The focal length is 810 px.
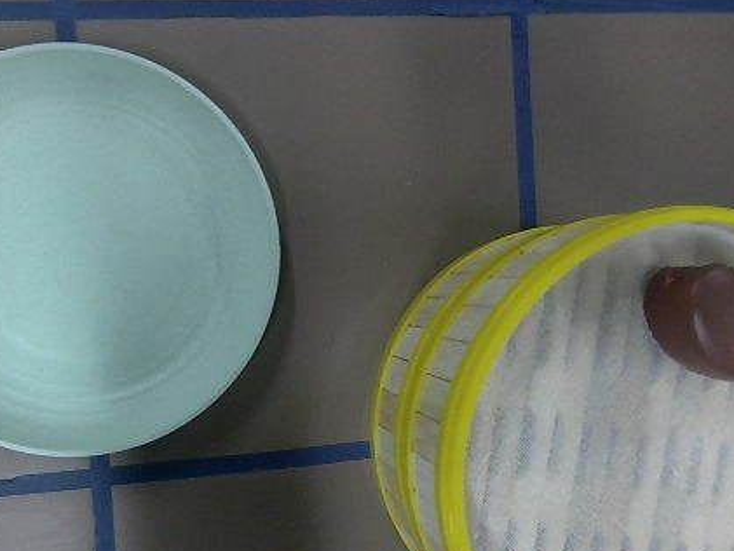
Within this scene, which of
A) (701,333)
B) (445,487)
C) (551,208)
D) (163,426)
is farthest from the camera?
(551,208)

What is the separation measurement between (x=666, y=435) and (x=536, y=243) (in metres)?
0.11

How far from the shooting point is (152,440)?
400 mm

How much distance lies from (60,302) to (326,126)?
17.1 cm

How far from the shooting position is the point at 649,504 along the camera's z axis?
393 mm

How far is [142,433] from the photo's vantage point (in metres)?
0.40

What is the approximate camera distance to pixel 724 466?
401 mm

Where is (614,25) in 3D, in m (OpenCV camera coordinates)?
(0.143, -0.145, 0.484)

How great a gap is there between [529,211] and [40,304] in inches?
10.78

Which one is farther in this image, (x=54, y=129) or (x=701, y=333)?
(x=54, y=129)

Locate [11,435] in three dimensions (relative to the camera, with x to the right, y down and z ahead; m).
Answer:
(-0.174, 0.078, 0.380)

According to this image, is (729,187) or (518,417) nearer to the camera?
(518,417)

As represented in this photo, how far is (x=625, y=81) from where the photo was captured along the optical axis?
486 millimetres

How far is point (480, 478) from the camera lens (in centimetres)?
36.8

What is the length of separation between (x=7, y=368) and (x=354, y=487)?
19.6 cm

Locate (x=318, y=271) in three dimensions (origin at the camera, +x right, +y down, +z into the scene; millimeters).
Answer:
(-27, -2, 442)

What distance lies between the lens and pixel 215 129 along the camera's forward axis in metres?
0.41

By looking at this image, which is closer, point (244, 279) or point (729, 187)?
point (244, 279)

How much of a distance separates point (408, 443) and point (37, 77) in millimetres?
255

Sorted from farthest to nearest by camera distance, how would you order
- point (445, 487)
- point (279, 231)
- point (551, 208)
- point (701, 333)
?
1. point (551, 208)
2. point (279, 231)
3. point (701, 333)
4. point (445, 487)

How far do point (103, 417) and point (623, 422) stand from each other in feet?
0.84

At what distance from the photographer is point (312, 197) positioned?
0.44 meters

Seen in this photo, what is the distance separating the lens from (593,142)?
1.577ft
